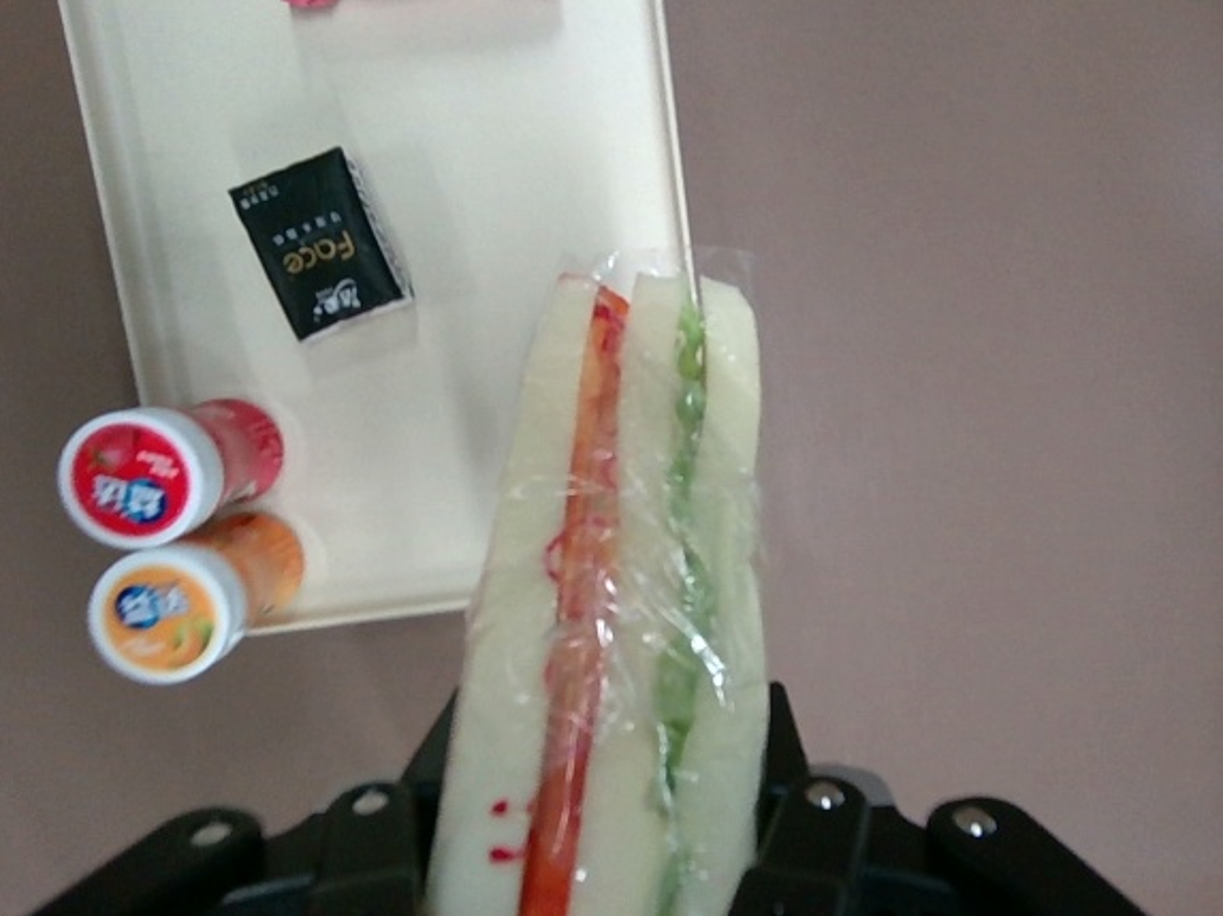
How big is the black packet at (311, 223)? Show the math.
Physical size: about 7.0 cm
Edge pixels: (286, 167), (354, 317)
Size in pixels = sqrt((354 - 286)^2 + (317 - 167)^2) = 165 px
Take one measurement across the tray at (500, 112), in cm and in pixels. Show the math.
Physical size: about 27.0 cm
Edge pixels: (116, 281), (684, 217)
Size in pixels = sqrt((684 - 116)^2 + (281 - 217)^2) = 572 px
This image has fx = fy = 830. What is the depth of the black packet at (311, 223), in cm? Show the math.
Distance from the camera = focal length * physical size / size in pixels = 830 * 7.0 / 165 = 35.2 cm
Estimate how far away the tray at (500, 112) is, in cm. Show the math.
Distance from the camera = focal length * physical size / size in pixels = 830 * 27.0 / 572 = 39.2 cm
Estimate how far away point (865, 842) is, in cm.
9.6
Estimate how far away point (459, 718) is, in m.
0.123
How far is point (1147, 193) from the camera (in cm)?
40.6
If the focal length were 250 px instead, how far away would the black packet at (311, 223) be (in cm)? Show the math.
Distance from the camera = focal length * physical size / size in pixels = 250 * 7.0 / 165 = 10.6 cm
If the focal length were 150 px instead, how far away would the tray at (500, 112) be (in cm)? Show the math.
Distance from the camera = focal length * physical size / size in pixels = 150 * 27.0 / 572 = 7.1 cm
